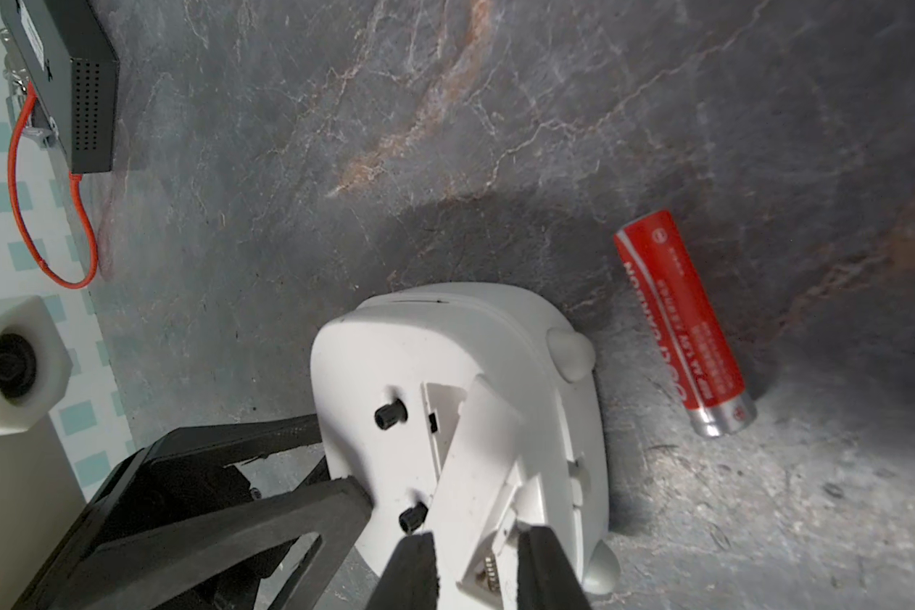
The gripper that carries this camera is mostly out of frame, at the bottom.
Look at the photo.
(1) what in-plane offset gets the end effector aligned with the white rounded plastic alarm @ (468, 340) in the wrist cam view
Report lengths in centimetres. Count left and up as positive.
Solution: (0.3, 2.4)
(2) Range to the white rounded plastic alarm @ (468, 340) in centimetres?
Solution: 12.1
